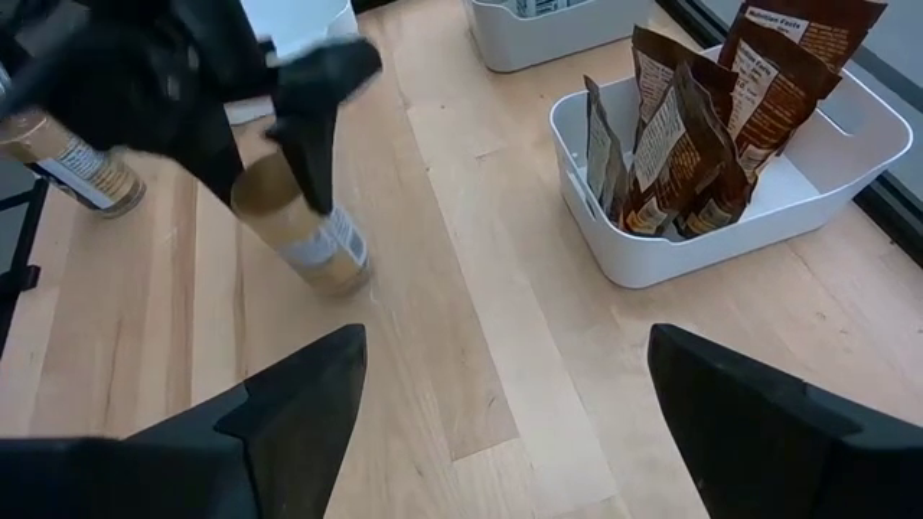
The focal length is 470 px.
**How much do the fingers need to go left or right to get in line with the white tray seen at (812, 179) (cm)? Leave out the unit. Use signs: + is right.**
25.7

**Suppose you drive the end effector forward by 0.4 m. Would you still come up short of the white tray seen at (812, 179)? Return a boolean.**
False

